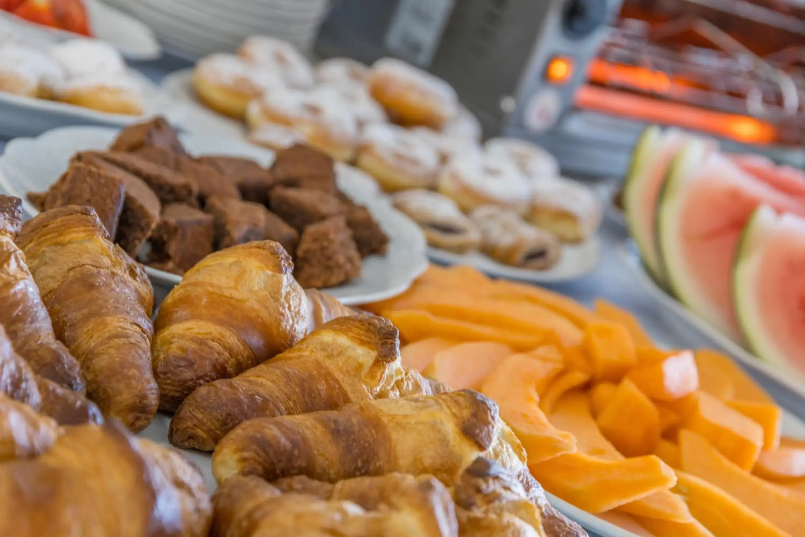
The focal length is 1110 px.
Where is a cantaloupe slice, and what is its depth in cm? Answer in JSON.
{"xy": [458, 329], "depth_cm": 58.2}
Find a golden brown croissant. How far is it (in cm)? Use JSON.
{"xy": [304, 380], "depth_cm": 41.9}
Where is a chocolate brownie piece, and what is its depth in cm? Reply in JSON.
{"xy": [156, 177], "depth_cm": 55.5}
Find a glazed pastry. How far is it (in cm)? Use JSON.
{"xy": [377, 440], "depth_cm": 39.2}
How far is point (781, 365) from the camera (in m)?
0.717
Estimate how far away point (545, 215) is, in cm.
83.8
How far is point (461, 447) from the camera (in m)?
0.393
